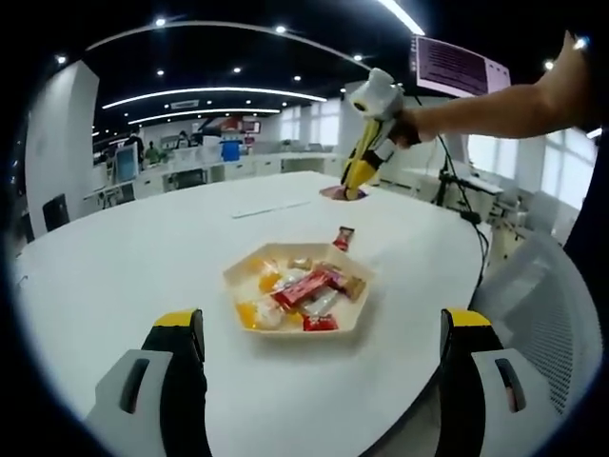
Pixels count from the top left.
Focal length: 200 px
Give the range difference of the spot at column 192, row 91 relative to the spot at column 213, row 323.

About 3.57 m

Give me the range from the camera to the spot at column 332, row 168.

About 3.36 m

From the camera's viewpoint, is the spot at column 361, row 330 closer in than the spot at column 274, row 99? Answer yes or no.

Yes

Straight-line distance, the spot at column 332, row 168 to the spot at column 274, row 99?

About 3.86 m

